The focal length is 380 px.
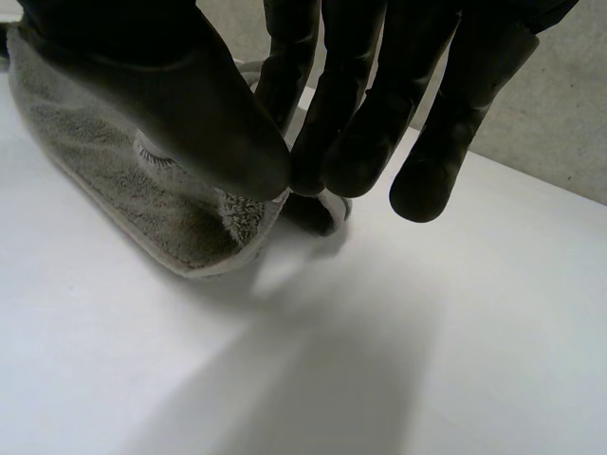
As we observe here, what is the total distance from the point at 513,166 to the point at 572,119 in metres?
0.100

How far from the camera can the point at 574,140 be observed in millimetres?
555

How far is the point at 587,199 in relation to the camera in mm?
562

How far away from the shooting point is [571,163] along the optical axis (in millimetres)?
566

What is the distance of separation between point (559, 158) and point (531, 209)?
16.5 centimetres

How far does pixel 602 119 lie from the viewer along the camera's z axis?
1.738ft

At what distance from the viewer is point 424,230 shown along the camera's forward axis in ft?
1.184

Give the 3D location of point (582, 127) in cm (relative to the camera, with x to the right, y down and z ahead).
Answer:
(41.6, -14.3, 54.4)

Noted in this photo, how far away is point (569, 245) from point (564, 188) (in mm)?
224

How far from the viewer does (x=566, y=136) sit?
55.8 centimetres

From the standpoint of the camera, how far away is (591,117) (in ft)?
1.754

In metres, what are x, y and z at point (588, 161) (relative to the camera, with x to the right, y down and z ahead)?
(0.433, -0.094, 0.555)

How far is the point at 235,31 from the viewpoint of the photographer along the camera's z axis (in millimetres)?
790

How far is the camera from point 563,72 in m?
0.533

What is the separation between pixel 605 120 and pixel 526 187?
5.56 inches

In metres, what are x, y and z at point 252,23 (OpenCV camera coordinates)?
(-0.097, -0.413, 0.762)

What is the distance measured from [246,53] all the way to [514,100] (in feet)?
1.733
